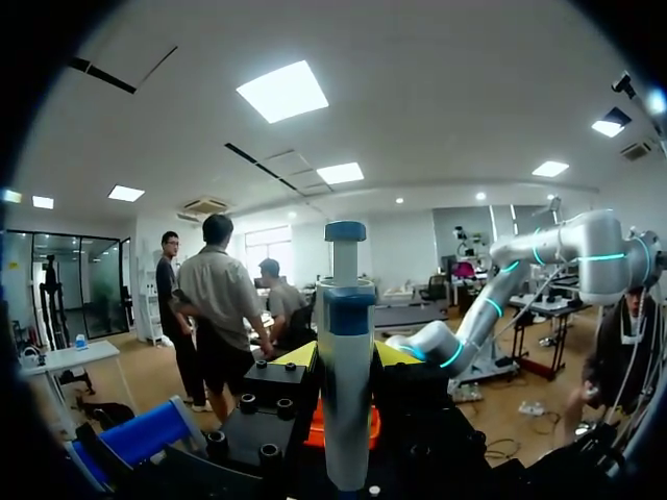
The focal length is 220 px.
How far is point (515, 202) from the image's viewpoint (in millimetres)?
4314

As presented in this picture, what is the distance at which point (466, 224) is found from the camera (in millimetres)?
4940

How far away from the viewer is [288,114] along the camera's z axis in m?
1.576

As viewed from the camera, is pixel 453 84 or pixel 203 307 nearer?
pixel 203 307

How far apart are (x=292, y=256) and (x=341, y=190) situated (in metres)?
2.401

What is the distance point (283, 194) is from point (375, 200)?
5.908ft

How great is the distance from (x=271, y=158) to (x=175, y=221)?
3325 mm

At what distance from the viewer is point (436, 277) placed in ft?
15.179

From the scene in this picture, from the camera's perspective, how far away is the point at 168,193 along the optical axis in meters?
2.584

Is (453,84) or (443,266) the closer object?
(453,84)

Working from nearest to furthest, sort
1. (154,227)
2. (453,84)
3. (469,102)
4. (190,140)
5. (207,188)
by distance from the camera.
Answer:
(453,84)
(469,102)
(190,140)
(207,188)
(154,227)

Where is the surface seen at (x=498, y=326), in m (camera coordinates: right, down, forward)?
(2.703, 1.155, 3.070)

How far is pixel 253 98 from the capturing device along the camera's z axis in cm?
128.2

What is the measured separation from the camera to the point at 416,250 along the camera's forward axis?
5.106 metres

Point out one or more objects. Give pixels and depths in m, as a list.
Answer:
- pipette (347, 396): 0.087 m

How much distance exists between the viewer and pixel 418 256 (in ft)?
16.715

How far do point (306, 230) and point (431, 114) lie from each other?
4225 mm

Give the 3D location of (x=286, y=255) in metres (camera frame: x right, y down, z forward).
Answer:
(-1.482, -0.126, 5.523)
